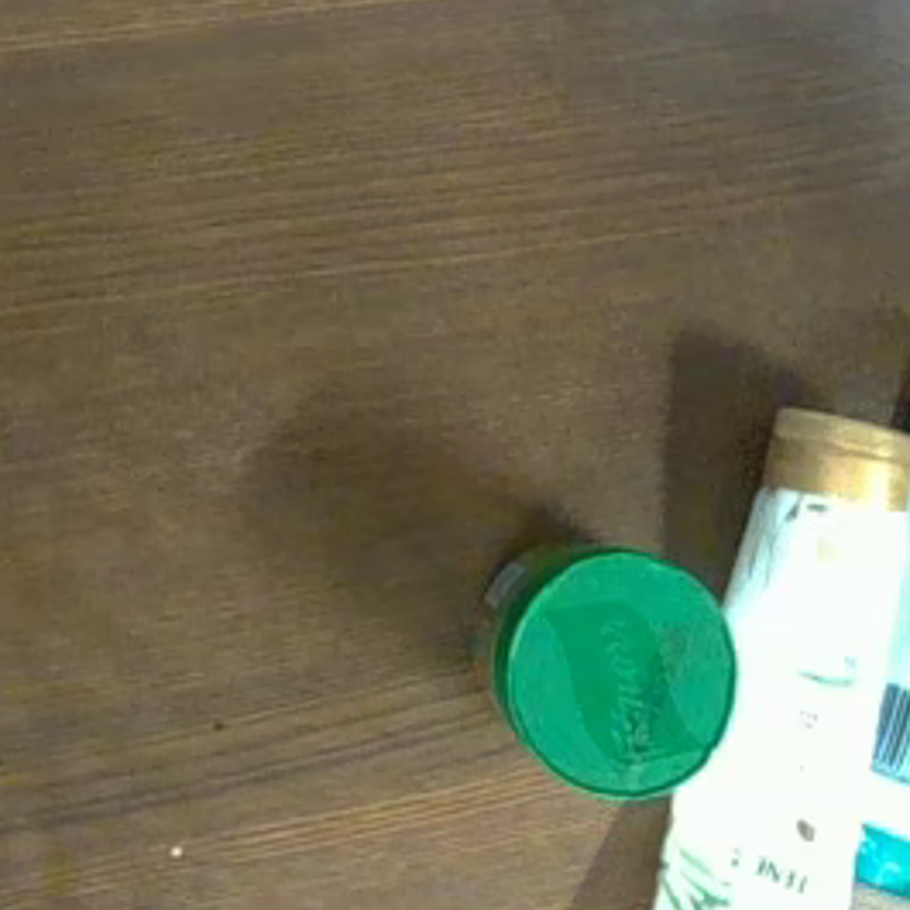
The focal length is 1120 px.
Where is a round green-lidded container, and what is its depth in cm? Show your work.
Position in the image: (602, 647)
Opposite edges: (485, 673), (733, 673)
Apparent span = 733 - 485 = 248 px
Real span ≈ 6.9 cm
Distance from the camera = focal length · real span / apparent span = 1120 · 6.9 / 248 = 31.2 cm
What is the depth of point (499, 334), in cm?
40.6
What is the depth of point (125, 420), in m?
0.388
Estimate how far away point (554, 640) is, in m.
0.307
